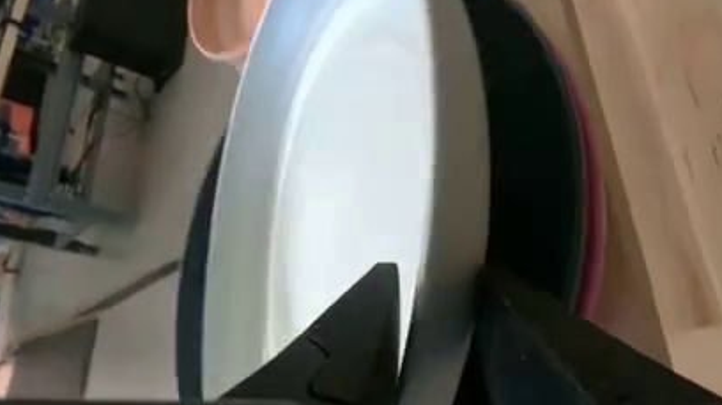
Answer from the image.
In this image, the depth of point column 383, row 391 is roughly 0.07 m.
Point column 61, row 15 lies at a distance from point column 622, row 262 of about 4.13 m.
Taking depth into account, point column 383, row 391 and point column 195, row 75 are 3.44 m apart.
